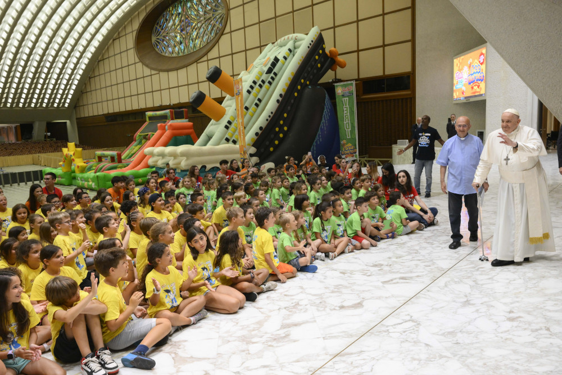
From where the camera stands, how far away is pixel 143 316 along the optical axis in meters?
3.85

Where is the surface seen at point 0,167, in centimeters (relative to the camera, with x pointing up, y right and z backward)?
(133, -1839, -2822)

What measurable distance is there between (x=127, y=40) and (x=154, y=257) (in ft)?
99.4

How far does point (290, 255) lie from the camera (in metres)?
5.33

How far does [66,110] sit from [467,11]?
40.2 m

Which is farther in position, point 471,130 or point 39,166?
point 39,166

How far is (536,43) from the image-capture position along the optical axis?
3.38m

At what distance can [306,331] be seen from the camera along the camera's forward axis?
3.68 meters

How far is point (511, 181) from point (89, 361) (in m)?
4.54

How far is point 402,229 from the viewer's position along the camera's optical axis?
21.7 ft

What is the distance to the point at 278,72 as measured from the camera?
13.7m

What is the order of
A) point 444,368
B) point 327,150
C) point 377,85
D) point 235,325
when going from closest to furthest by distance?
point 444,368 < point 235,325 < point 327,150 < point 377,85

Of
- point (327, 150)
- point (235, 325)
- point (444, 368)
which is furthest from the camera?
point (327, 150)

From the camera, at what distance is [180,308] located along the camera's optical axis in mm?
3969

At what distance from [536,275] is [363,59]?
14.5 m

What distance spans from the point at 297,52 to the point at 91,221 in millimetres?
9828

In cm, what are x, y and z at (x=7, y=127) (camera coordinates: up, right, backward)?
(560, -2575, -4041)

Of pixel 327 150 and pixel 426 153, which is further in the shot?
pixel 327 150

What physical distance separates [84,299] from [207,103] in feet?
37.6

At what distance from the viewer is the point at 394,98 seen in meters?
17.1

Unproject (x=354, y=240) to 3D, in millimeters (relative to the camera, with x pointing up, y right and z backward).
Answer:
(-754, 1055, -6137)

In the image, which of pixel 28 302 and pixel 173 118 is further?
pixel 173 118

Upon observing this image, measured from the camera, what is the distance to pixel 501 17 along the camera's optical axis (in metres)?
3.76
